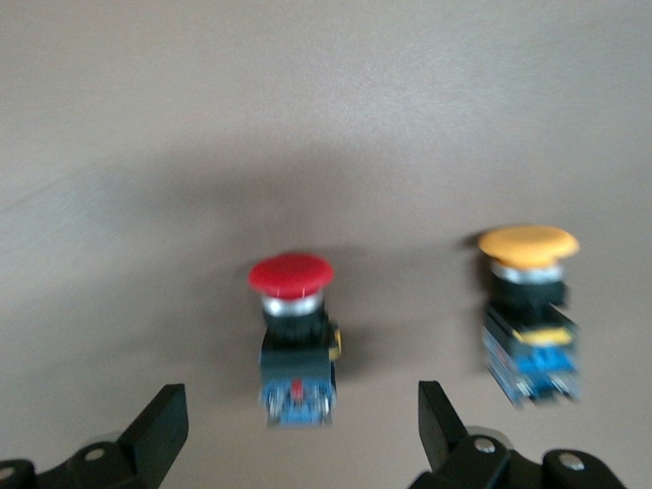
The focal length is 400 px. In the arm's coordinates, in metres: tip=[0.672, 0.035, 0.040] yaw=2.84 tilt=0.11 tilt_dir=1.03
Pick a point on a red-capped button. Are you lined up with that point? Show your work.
Red-capped button: at (292, 341)
Spot straight below the gripper: (305, 363)
Offset right in the picture ≈ -0.006 m
Offset up in the picture ≈ 0.010 m
Picture right, in the arm's axes = (cos(yaw), sin(yaw)) = (cos(2.84), sin(2.84)) = (-0.955, 0.297)
Picture up, in the arm's axes = (-sin(yaw), cos(yaw)) = (-0.297, -0.955)
Move = offset right * picture right + offset up * picture up = -0.006 * (-0.955, 0.297) + 0.010 * (-0.297, -0.955) = (0.003, -0.011) m
Target = tip + move = (0.672, 0.035) + (0.003, -0.011) = (0.675, 0.024) m
Length of the move = sqrt(0.003^2 + (-0.011)^2) = 0.011 m
Lined up (within 0.02 m)? 0.011 < 0.02, so yes
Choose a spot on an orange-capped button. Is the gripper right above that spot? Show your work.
Orange-capped button: at (530, 306)
Spot straight below the gripper: (305, 363)
Offset right in the picture ≈ 0.101 m
Offset up in the picture ≈ 0.028 m
Picture right, in the arm's axes = (cos(yaw), sin(yaw)) = (cos(2.84), sin(2.84)) = (-0.955, 0.297)
Picture up, in the arm's axes = (-sin(yaw), cos(yaw)) = (-0.297, -0.955)
Move = offset right * picture right + offset up * picture up = 0.101 * (-0.955, 0.297) + 0.028 * (-0.297, -0.955) = (-0.105, 0.003) m
Target = tip + move = (0.672, 0.035) + (-0.105, 0.003) = (0.567, 0.038) m
Length of the move = sqrt((-0.105)^2 + 0.003^2) = 0.105 m
Lined up (within 0.02 m)? 0.105 >= 0.02, so no
